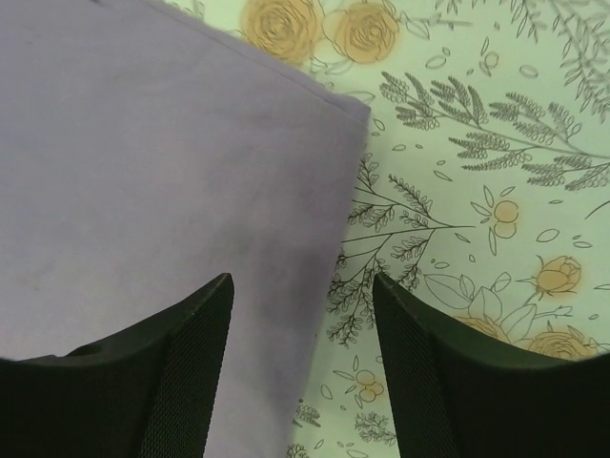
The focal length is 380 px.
[INFO] range to the cloth at [170, 157] from gripper tips: 10.1 cm.
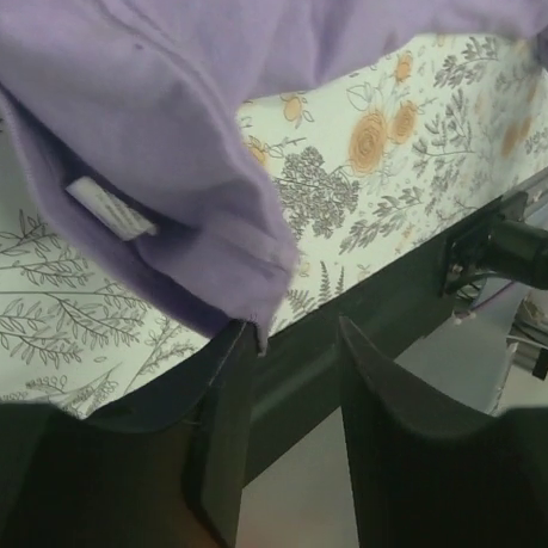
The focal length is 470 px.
[INFO] range to the small white tag from gripper tips: 6.5 cm.
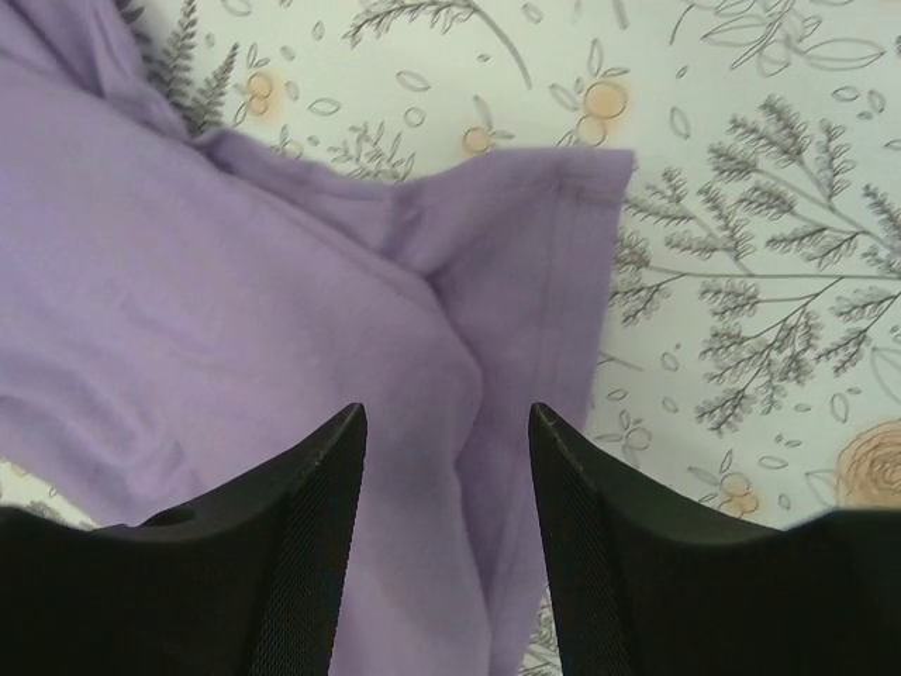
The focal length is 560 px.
[INFO] range to the cloth at [207, 289] from gripper tips: 10.6 cm.
